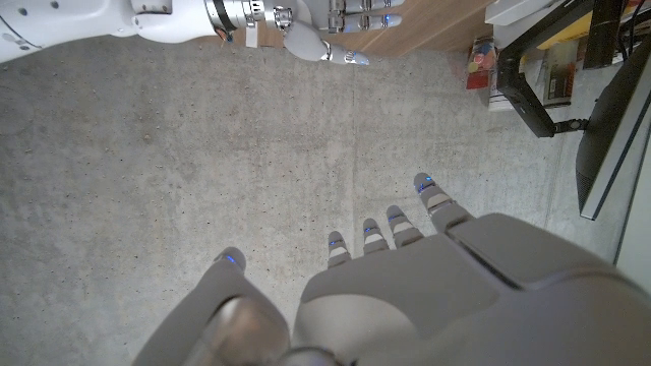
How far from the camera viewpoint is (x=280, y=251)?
2.829 feet

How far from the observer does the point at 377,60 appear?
0.835 m

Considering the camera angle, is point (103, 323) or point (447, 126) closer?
point (103, 323)

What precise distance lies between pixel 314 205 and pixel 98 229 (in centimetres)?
67.5

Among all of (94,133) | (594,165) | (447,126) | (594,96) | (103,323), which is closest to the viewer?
(594,165)

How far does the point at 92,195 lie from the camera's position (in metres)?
0.663

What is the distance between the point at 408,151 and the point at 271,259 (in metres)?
0.684

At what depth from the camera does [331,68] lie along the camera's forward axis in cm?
79.5

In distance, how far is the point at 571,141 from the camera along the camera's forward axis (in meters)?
1.218

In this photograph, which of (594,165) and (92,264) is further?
(92,264)

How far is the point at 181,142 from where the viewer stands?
0.705 metres

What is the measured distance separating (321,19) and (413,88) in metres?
0.726

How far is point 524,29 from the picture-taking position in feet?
2.199

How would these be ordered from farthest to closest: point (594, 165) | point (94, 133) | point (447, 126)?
1. point (447, 126)
2. point (94, 133)
3. point (594, 165)

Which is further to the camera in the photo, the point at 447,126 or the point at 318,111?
the point at 447,126

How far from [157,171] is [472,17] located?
0.985 metres

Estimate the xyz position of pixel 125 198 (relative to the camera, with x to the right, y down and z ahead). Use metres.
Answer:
(-0.614, 0.012, 0.689)

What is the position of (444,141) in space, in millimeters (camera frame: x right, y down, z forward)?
(512, -211, 983)

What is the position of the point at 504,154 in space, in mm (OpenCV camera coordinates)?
(863, -180, 1097)

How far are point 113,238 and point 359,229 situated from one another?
0.837 metres

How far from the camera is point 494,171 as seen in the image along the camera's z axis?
1101 millimetres

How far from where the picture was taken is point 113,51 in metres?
0.622

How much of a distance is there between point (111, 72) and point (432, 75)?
107.4cm
